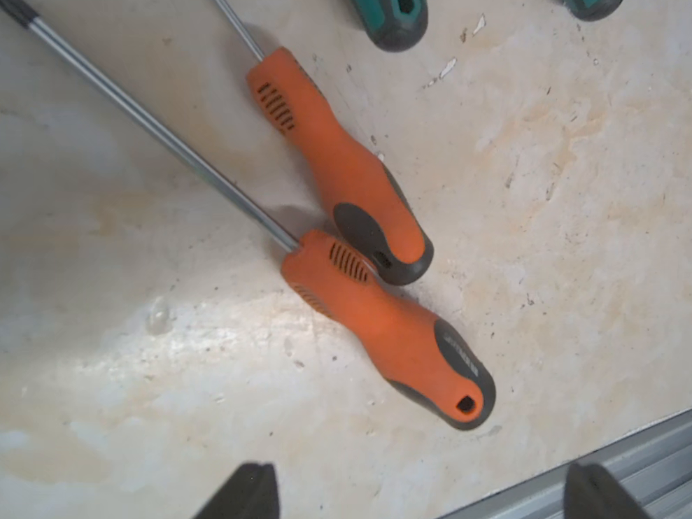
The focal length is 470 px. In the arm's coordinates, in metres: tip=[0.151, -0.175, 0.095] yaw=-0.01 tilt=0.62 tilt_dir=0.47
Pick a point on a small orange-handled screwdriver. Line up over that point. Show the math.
Small orange-handled screwdriver: at (421, 355)
Where the gripper would land: (278, 319)
Gap right in the picture: about 0.040 m
Gap up in the picture: about -0.011 m
Picture right, in the arm's axes = (cos(yaw), sin(yaw)) = (cos(-0.01), sin(-0.01)) = (1.000, -0.010)
Picture up, in the arm's axes = (-sin(yaw), cos(yaw)) = (0.010, 1.000)
Move = gap right * picture right + gap up * picture up = 0.040 * (1.000, -0.010) + (-0.011) * (0.010, 1.000) = (0.040, -0.011) m
Goal = tip + move = (0.151, -0.175) + (0.040, -0.011) = (0.191, -0.186) m
Distance to move = sqrt(0.040^2 + (-0.011)^2) = 0.041 m
Lined up before the move (within 0.02 m)? 0.041 >= 0.02, so no
